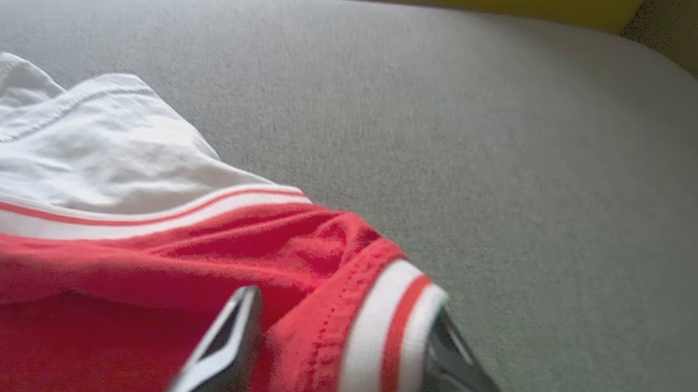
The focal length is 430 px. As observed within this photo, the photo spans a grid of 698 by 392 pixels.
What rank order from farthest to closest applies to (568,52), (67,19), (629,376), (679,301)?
1. (568,52)
2. (67,19)
3. (679,301)
4. (629,376)

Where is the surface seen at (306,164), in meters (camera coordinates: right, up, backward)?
(-0.023, 0.017, -0.240)

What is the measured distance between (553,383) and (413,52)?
0.799 ft

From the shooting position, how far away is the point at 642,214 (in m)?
0.263

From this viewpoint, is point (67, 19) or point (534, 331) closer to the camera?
point (534, 331)

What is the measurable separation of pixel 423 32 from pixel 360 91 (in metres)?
0.101

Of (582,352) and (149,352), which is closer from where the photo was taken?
(149,352)

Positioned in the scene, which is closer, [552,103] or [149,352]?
[149,352]

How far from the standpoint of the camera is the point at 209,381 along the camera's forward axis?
0.079 metres

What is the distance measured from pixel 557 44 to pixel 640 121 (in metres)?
0.098

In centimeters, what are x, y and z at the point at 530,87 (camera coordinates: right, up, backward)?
(13.3, 7.9, -33.5)

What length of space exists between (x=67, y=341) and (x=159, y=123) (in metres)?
0.111

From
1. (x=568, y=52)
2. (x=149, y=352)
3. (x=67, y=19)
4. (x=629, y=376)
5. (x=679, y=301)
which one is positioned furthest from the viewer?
(x=568, y=52)

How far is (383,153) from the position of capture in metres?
0.258

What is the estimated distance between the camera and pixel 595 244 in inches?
9.42

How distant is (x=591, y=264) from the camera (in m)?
0.229

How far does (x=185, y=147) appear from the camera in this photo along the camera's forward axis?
0.635 ft

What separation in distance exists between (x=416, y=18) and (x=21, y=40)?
0.283 metres

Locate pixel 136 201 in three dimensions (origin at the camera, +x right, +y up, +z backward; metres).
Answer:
(-0.086, -0.002, -0.173)

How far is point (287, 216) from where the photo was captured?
0.161m

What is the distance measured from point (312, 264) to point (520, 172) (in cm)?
17.1

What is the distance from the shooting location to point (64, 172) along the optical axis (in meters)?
0.181

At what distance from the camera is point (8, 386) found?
13.2 centimetres
